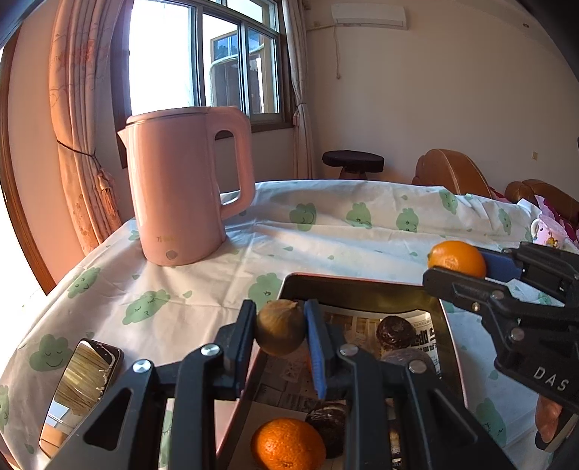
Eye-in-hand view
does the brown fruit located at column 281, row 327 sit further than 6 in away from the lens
no

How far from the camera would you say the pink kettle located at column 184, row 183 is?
10.5 in

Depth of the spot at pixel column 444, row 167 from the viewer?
48.0 in

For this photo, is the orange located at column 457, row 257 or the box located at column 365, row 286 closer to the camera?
the orange

